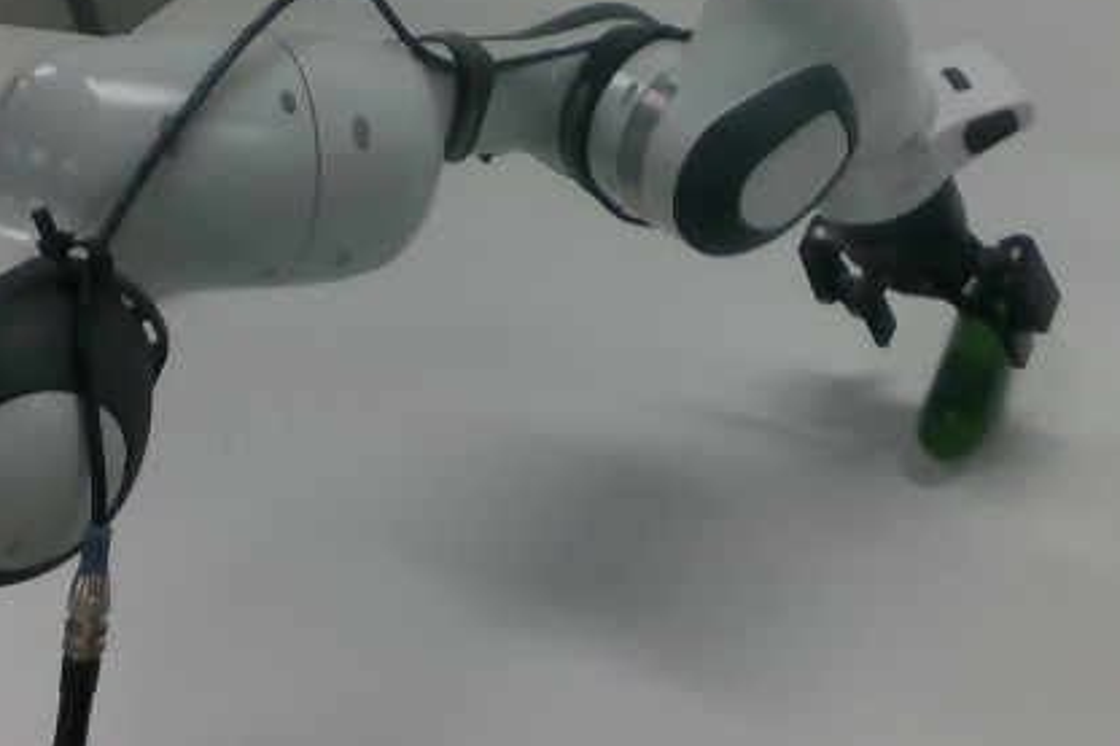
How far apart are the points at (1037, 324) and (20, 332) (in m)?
0.615
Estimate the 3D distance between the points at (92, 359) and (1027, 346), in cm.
61.4
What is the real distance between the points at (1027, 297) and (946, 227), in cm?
6.6
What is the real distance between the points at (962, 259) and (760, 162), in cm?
21.3
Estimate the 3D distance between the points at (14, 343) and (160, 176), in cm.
9.0
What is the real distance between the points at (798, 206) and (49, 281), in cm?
38.7
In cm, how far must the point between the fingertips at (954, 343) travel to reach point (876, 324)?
4.9
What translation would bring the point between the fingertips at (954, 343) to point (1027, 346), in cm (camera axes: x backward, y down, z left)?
4.9, -0.3, -3.0
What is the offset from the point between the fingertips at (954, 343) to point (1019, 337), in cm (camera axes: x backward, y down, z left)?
5.2, -0.9, -2.5
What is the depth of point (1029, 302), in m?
0.936
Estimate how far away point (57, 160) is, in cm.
60.6
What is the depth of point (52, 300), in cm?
57.7
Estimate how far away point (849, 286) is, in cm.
103.1
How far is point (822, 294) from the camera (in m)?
1.034
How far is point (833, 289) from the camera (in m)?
1.027
